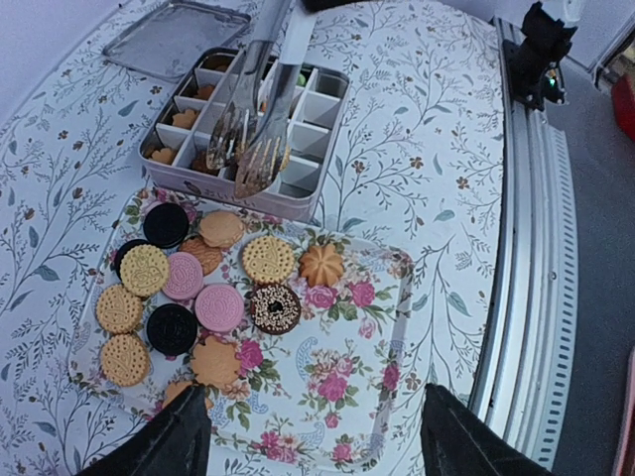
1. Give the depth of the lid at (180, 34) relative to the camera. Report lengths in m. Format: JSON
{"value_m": 0.439}
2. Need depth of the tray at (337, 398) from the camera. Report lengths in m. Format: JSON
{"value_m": 0.273}
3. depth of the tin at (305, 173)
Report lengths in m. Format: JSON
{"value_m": 0.317}
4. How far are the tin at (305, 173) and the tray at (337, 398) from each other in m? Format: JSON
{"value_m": 0.208}
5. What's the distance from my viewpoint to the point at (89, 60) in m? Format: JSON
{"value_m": 0.409}
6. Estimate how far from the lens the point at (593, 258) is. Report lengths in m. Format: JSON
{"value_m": 0.363}
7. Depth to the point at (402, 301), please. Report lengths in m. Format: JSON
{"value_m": 0.308}
